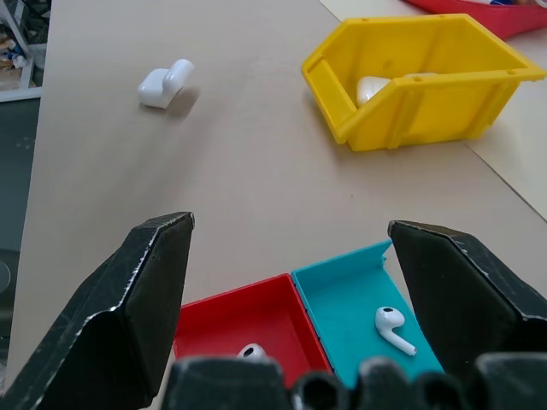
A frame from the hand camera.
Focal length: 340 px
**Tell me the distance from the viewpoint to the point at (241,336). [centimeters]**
19.6 centimeters, roughly.

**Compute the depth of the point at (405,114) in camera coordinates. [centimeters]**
I'd estimate 27.7 centimeters.

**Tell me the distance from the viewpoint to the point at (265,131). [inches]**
Its depth is about 13.1 inches.

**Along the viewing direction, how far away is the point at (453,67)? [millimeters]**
The point at (453,67) sits about 367 millimeters away.

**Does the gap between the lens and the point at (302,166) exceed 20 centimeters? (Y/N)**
Y.

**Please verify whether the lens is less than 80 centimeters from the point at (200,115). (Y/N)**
Y.

